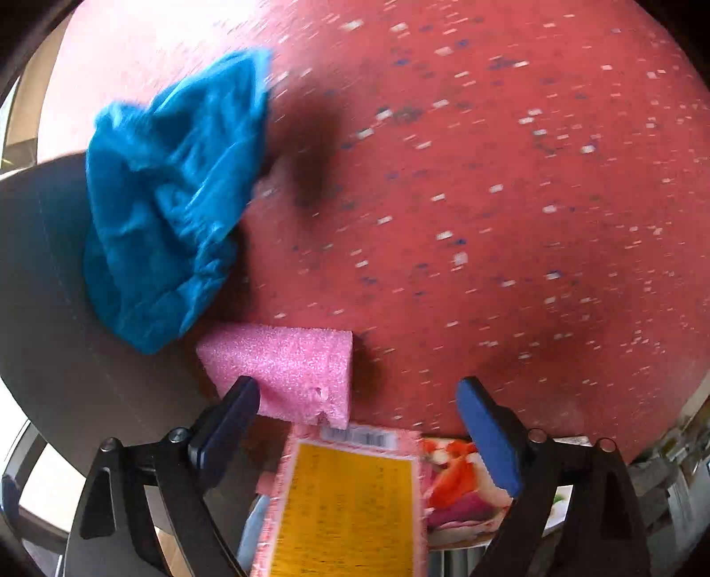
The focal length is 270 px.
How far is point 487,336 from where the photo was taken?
114mm

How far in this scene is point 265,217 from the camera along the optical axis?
98mm

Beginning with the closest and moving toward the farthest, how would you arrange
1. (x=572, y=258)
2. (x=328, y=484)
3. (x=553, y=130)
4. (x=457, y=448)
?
(x=553, y=130), (x=572, y=258), (x=328, y=484), (x=457, y=448)

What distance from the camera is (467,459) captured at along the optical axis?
0.474 ft

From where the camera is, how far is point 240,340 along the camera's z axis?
11.7 centimetres

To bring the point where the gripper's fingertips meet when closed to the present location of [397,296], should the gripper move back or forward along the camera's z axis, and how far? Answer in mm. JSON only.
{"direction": "back", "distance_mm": 20}

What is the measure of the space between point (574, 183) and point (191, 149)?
0.478 ft

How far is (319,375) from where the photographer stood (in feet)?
0.348

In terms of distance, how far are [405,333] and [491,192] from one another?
0.069 meters

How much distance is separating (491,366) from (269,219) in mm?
122

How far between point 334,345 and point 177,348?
0.106m

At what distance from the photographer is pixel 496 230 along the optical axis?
0.090m

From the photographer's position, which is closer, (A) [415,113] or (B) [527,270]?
(A) [415,113]

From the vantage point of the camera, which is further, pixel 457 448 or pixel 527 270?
pixel 457 448

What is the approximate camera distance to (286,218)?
0.098 meters

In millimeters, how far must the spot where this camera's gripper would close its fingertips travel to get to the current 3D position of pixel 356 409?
29

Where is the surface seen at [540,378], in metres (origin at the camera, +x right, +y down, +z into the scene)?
(0.102, 0.041, 0.124)

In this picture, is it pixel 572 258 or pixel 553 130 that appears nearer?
pixel 553 130

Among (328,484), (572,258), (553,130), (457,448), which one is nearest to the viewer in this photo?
(553,130)

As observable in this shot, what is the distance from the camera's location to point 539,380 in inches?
4.89

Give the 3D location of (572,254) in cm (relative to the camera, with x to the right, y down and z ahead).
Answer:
(9.2, -2.2, 8.9)

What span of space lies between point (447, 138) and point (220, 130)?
0.256ft

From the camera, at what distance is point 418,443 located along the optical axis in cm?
14.9

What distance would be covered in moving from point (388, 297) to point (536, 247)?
66 millimetres

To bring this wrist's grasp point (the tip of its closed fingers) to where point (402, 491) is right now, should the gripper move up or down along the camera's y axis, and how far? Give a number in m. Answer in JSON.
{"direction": "down", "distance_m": 0.066}

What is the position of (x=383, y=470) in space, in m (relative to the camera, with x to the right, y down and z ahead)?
(0.015, 0.093, 0.133)

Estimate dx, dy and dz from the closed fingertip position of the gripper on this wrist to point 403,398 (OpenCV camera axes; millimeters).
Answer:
(24, 14, 10)
